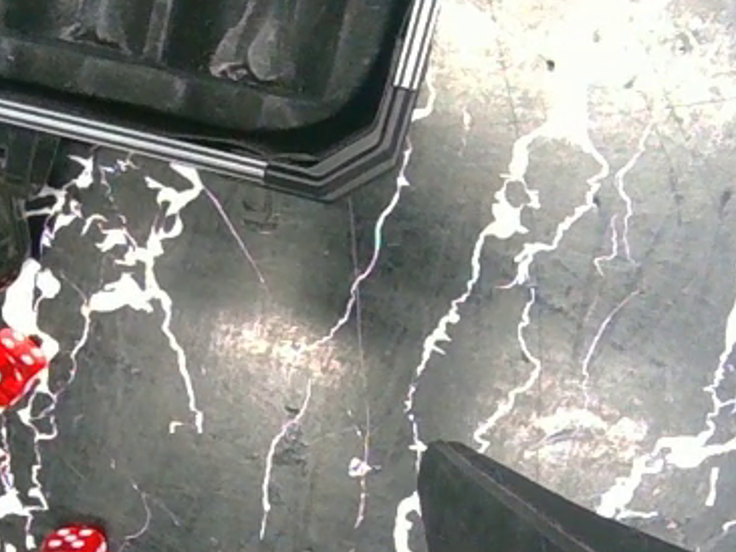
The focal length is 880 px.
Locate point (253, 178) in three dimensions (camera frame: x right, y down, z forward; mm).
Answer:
(-26, -22, 195)

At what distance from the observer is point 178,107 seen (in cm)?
20.0

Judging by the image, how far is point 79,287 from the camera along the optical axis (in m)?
0.253

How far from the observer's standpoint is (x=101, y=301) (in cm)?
25.3

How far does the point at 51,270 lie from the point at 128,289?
25mm

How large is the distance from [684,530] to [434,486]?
145 mm

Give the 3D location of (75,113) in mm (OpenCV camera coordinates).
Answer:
(-67, -38, 195)

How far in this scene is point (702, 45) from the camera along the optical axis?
0.238 m

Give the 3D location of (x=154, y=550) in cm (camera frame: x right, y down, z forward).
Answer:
(-6.8, 8.8, 26.8)

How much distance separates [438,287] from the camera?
0.250m

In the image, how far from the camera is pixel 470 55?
239 millimetres

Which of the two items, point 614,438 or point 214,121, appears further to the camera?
point 614,438

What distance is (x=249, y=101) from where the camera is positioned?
0.663 feet

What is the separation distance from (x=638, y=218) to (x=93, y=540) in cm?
18.3

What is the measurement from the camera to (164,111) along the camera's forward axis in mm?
202

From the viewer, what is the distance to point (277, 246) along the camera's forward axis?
0.249 metres

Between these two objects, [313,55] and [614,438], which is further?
[614,438]

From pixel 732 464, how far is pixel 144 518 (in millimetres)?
169

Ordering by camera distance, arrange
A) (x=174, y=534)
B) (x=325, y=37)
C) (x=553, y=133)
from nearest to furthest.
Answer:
(x=325, y=37) < (x=553, y=133) < (x=174, y=534)

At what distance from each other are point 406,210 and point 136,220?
0.076 m

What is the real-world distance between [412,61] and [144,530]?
0.167m

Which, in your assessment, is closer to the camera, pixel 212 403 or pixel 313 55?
pixel 313 55

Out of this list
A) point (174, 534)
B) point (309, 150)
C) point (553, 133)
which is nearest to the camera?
point (309, 150)
